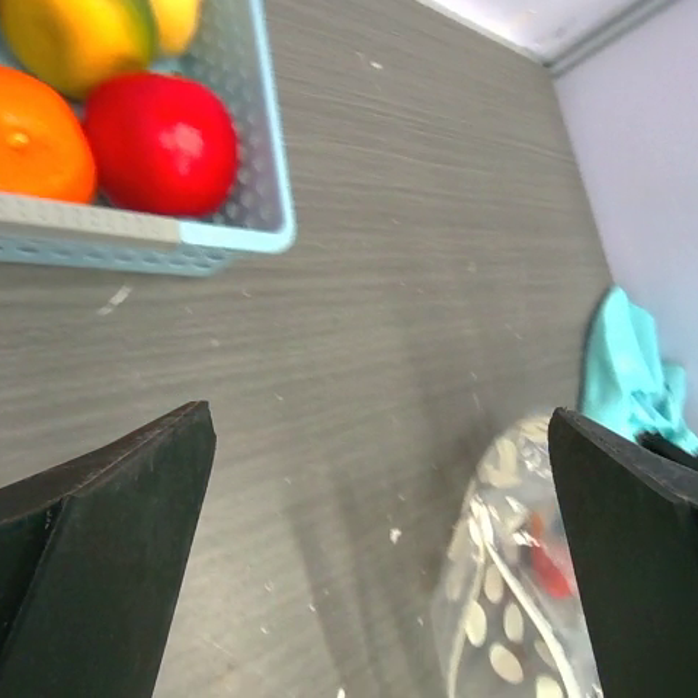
* **finger-to-yellow-green fruit seen at [73, 44] gap:** 25.7 cm.
